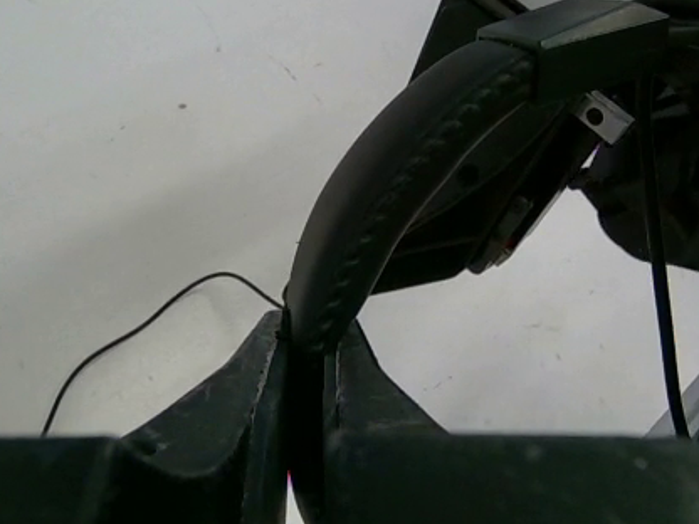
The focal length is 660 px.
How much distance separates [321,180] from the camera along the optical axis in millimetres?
592

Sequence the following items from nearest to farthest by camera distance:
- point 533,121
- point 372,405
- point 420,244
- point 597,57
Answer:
point 372,405 < point 597,57 < point 533,121 < point 420,244

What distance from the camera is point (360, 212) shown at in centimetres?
11.4

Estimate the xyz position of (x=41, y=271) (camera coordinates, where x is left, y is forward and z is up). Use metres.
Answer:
(0.228, 0.482, -0.007)

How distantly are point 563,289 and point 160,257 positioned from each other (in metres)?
0.38

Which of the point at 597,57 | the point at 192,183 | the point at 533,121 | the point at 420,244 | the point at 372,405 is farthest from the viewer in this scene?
the point at 192,183

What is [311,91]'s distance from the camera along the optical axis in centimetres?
62.3

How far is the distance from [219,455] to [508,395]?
1.773 feet

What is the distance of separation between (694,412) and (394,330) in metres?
0.32

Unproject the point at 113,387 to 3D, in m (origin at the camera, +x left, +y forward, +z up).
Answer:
(0.170, 0.472, -0.090)

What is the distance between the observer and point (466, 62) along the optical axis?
11.3 cm

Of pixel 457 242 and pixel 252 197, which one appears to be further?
pixel 252 197

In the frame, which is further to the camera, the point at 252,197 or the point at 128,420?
the point at 252,197

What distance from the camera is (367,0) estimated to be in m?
0.69

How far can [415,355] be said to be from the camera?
0.56m

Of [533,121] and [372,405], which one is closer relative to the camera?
[372,405]

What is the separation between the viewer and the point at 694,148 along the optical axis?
284 mm

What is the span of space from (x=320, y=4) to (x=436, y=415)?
419mm

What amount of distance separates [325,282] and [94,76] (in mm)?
511

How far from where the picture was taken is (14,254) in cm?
48.0

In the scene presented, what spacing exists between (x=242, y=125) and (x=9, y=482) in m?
0.57

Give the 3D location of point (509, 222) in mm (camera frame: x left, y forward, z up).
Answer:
(-62, 255, 15)

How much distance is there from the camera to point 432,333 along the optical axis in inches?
22.66
